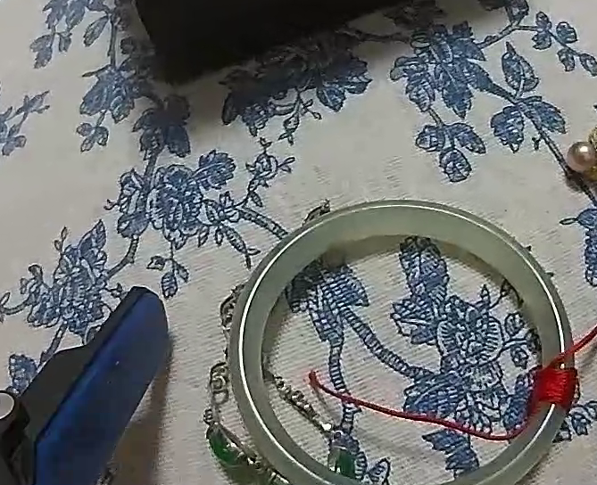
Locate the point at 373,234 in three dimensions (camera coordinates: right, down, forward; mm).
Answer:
(18, -2, 130)

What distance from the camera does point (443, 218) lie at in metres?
0.125

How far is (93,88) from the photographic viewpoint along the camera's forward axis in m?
0.170

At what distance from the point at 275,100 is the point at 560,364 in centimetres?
10.4

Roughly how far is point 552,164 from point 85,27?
0.555 feet

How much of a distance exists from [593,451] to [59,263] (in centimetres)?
13.9

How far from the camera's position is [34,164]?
0.159 metres

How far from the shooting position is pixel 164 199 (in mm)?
145

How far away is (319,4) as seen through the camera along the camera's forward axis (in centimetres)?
15.4

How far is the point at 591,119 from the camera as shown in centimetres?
13.5

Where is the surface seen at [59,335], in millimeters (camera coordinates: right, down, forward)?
(-62, 26, 132)

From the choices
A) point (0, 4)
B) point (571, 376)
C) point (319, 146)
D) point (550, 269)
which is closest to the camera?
point (571, 376)

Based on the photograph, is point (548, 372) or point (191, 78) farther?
point (191, 78)

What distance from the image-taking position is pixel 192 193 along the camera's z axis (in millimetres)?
144

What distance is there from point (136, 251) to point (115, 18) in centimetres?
9.9

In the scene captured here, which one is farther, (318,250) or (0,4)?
(0,4)

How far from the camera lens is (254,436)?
0.108 m

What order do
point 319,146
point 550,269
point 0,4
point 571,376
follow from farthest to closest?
point 0,4, point 319,146, point 550,269, point 571,376

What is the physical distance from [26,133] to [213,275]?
8.8cm

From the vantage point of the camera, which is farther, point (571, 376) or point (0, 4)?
point (0, 4)

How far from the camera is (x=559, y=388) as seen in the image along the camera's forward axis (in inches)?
3.83

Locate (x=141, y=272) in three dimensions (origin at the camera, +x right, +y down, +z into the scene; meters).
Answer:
(-0.040, 0.009, 0.137)

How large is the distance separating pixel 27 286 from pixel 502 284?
0.406 ft
